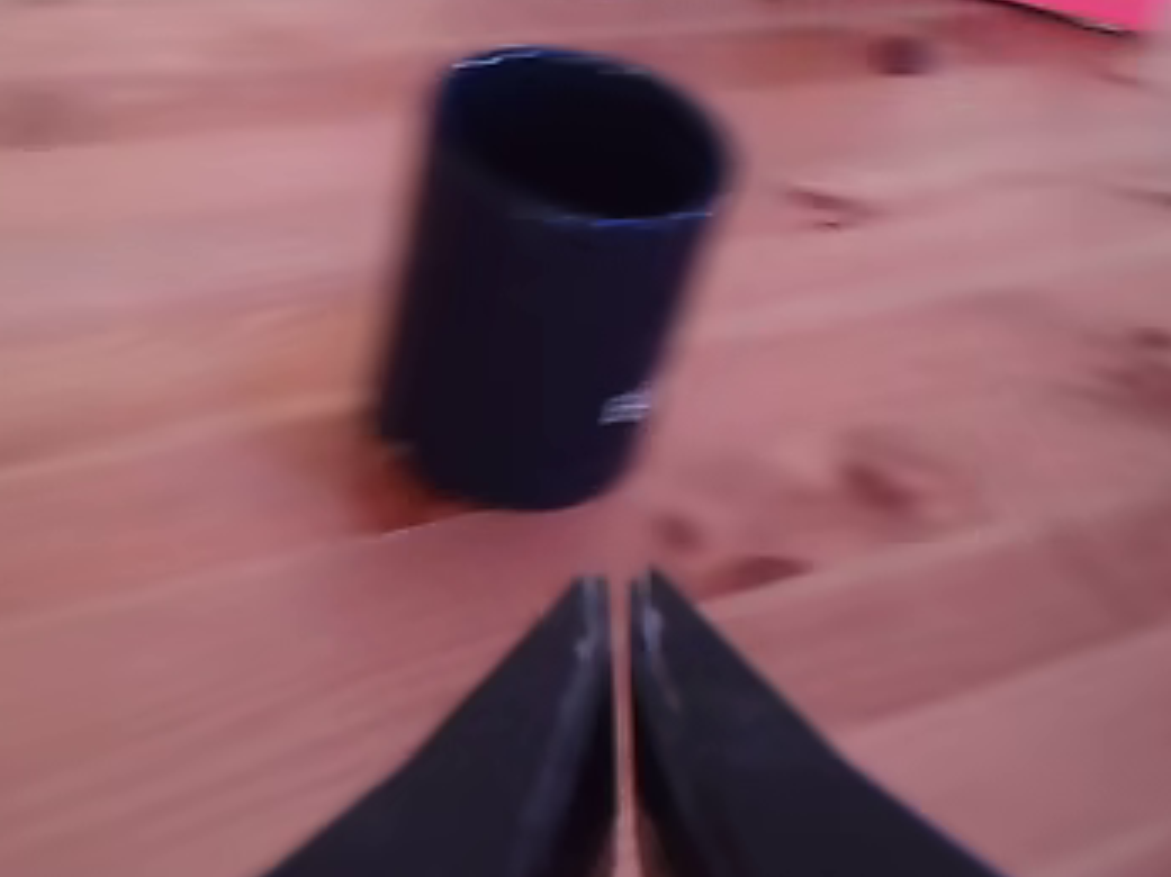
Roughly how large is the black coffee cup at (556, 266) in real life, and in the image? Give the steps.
Actual size ≈ 12.4 cm
Edges: (512, 506), (596, 55)
Apparent size = √((596 - 512)² + (506 - 55)²) = 459 px
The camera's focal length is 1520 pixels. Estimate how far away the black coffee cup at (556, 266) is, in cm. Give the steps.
Distance = focal length · actual size / apparent size = 1520 · 12.4 / 459 = 41.1 cm
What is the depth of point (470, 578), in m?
0.382
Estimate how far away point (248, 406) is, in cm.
41.5
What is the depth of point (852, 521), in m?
0.427
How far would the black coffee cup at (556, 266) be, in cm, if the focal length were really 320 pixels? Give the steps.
Distance = focal length · actual size / apparent size = 320 · 12.4 / 459 = 8.6 cm
